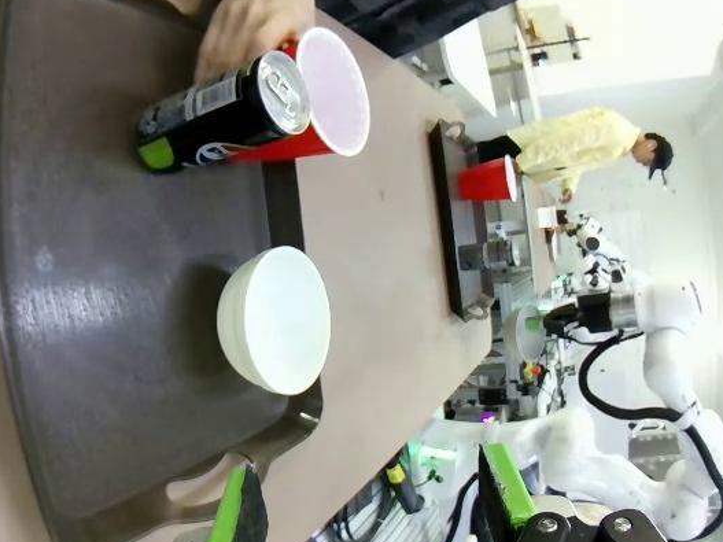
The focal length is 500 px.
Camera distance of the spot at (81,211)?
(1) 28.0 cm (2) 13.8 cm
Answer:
1
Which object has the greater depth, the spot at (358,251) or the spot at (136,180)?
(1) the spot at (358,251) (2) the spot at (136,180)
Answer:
1
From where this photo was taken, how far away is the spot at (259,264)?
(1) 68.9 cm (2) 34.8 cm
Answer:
2
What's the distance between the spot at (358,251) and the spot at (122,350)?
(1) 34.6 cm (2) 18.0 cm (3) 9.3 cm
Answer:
1
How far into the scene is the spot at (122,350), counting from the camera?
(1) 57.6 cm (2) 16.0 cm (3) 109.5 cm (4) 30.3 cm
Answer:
4
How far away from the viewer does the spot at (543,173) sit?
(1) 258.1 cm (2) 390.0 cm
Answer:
1
